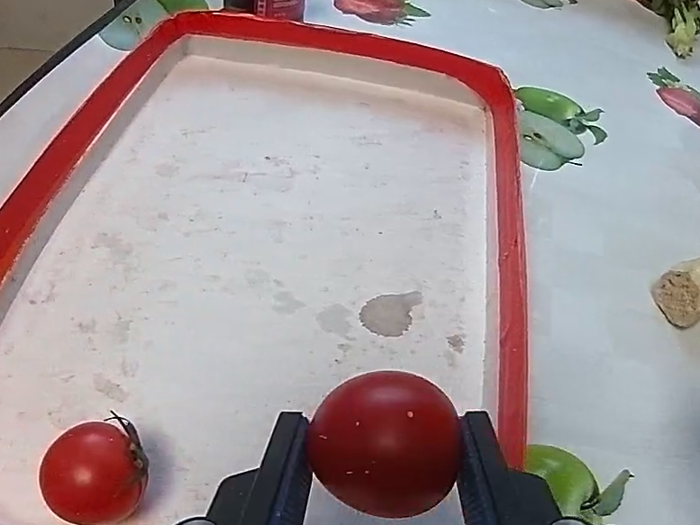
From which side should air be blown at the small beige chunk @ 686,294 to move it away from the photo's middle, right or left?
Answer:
left
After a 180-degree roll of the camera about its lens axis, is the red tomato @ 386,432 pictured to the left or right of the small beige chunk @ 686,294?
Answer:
right
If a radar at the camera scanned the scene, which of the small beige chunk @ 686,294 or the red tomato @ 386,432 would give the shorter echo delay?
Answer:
the red tomato
